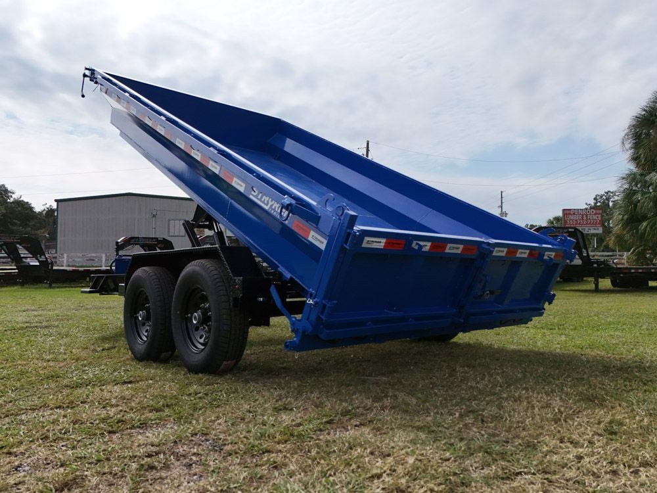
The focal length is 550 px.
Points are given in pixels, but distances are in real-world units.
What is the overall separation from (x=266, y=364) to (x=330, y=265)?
1.92 metres

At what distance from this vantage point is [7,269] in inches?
811

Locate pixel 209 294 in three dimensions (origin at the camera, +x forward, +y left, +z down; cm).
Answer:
(455, 99, 40)

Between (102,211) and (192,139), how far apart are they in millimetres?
44506

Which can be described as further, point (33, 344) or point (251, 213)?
point (33, 344)

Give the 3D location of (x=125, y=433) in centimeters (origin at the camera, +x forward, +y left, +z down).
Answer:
(322, 119, 110)

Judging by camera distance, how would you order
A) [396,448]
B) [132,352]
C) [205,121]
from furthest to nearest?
1. [205,121]
2. [132,352]
3. [396,448]

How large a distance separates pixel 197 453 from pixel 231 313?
5.35ft

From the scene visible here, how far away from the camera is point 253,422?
3.38m

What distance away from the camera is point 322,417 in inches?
136

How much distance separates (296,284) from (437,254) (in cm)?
111

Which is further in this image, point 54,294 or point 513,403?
point 54,294

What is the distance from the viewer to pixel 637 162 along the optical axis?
20906 mm

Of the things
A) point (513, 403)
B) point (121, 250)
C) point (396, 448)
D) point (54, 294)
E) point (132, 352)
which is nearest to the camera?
point (396, 448)

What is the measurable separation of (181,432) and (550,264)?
3.71 m

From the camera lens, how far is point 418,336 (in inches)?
189

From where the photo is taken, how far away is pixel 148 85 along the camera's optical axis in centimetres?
680

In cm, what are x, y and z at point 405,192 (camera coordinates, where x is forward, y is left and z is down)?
(590, -83, -57)

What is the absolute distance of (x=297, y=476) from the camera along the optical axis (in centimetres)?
260

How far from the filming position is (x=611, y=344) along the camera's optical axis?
20.5 feet

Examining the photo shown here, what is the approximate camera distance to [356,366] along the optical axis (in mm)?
5148

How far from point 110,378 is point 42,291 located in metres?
14.7

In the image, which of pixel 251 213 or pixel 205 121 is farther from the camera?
pixel 205 121
